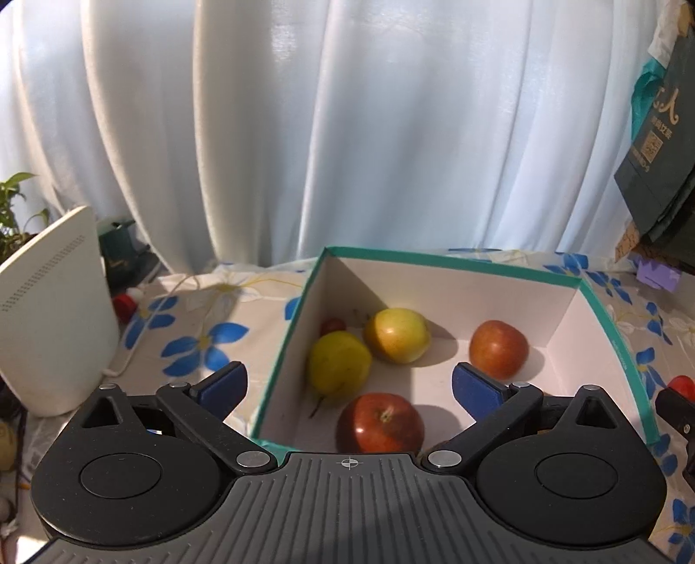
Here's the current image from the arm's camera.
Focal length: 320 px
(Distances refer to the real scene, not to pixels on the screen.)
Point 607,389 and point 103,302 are 55cm apart.
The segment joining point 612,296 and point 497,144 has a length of 34cm.
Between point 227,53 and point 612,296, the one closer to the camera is point 227,53.
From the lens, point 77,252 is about 26cm away.
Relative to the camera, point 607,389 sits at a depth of 22cm.
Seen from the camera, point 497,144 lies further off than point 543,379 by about 12cm.
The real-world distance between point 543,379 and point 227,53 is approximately 52cm.
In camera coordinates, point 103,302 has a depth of 31cm.
